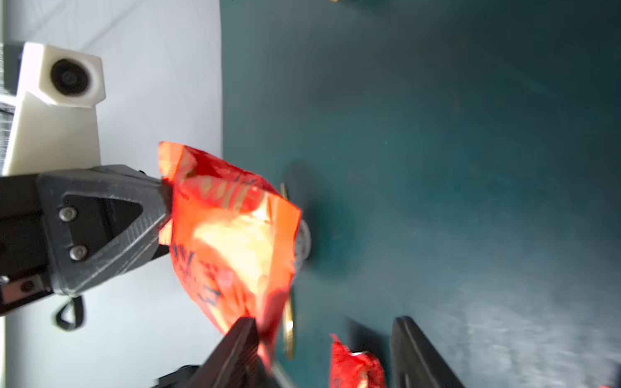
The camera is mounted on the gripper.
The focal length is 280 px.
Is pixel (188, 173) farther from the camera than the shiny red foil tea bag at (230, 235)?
yes
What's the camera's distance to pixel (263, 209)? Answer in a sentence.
The estimated depth of pixel (263, 209) from the camera is 9.1 cm.
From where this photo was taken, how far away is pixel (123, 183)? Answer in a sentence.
Relative to the camera, pixel (123, 183) sits at a depth of 14.8 cm.
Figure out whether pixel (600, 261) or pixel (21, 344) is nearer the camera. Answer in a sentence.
Between pixel (600, 261) and pixel (21, 344), the nearer to the camera turns out to be pixel (600, 261).
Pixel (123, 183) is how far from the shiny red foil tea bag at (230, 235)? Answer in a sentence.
Measured in 3D, the distance from the shiny red foil tea bag at (230, 235) to pixel (123, 183) is 8.6 cm.
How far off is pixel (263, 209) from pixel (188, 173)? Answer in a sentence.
The vector from pixel (188, 173) to pixel (263, 209) has a length of 5.3 cm.
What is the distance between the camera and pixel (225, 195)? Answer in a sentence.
From the lens, pixel (225, 195) is about 10.3 cm away.
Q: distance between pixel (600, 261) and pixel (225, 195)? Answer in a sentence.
The vector from pixel (600, 261) to pixel (225, 195) has a length of 16.3 cm.
